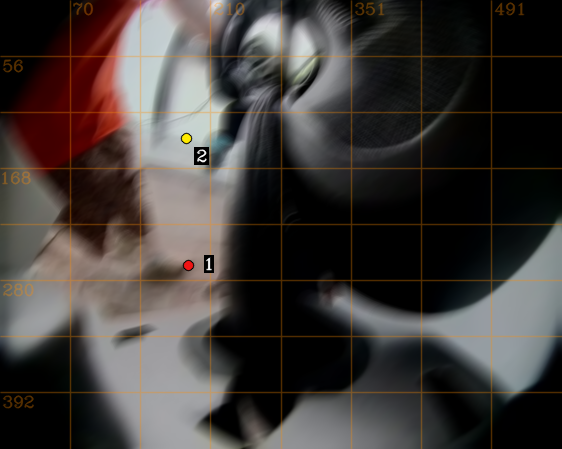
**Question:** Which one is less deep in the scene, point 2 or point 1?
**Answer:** For point 2 versus point 1, closer to the camera is point 1.

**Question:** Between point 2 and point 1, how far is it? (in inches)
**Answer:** The straight-line distance between point 1 and point 2 is 46.5 inches.

